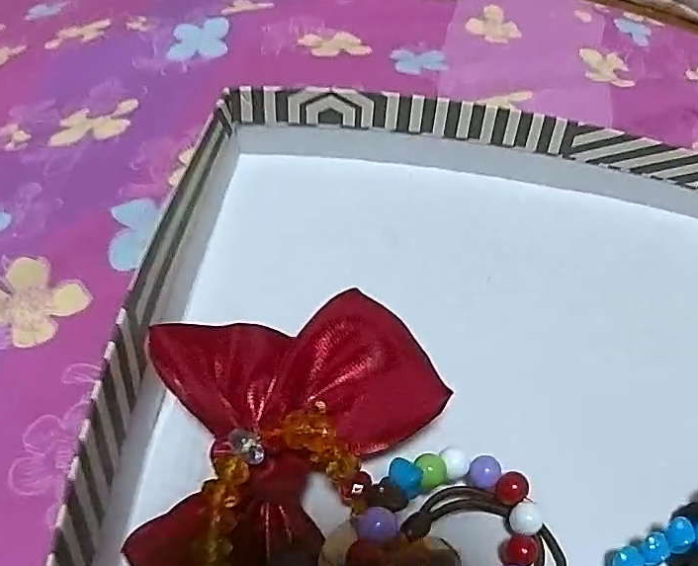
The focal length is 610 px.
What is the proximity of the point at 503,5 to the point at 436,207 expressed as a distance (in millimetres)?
296

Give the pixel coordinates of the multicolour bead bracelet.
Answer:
[448, 539]

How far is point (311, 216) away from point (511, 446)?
120mm

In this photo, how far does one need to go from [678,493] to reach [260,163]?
0.697ft

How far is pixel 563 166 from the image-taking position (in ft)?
0.850

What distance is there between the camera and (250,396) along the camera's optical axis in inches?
6.18

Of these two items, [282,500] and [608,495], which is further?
[608,495]

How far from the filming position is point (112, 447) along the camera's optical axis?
149 mm

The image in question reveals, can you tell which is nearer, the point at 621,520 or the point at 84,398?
the point at 621,520

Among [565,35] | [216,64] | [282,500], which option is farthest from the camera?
[565,35]

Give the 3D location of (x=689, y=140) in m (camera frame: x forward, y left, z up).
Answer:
(0.327, -0.204, 0.098)

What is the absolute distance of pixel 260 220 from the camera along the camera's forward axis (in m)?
0.243

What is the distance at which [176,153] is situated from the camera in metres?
0.283

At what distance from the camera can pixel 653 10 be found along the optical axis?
642mm

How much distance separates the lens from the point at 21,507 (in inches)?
6.28

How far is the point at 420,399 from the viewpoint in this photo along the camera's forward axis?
0.166 m

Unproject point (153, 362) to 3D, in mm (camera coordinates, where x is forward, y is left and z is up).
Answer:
(164, 55, -21)

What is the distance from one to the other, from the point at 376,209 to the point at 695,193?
153 mm
